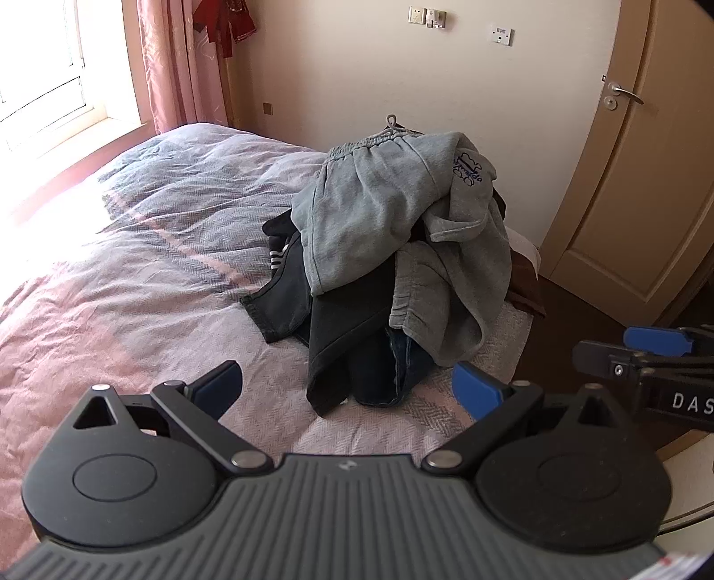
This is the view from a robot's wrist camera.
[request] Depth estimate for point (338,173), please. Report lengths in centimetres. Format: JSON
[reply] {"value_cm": 57.7}
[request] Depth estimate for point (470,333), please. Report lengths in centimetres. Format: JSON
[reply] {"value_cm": 52.0}
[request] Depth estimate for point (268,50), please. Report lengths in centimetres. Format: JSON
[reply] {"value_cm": 171.7}
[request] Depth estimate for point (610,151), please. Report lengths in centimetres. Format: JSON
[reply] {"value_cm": 95.2}
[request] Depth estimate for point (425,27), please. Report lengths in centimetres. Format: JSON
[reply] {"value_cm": 119.1}
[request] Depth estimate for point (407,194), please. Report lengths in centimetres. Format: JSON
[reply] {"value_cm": 49.0}
